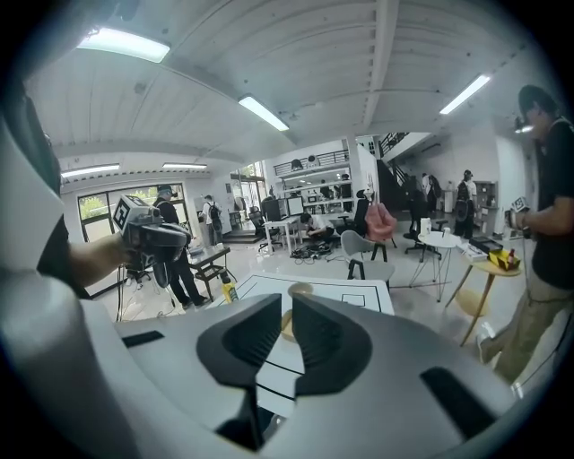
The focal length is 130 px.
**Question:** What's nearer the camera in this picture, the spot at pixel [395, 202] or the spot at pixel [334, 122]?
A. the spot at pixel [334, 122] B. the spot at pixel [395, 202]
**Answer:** A

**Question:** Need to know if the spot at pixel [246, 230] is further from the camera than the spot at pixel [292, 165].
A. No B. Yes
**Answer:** B

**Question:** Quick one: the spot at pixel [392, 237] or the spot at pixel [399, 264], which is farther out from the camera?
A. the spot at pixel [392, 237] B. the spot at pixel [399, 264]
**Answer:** A

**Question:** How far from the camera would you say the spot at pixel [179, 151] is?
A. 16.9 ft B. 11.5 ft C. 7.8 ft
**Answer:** C

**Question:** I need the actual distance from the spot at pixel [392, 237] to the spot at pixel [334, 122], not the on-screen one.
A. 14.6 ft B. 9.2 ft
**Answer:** B

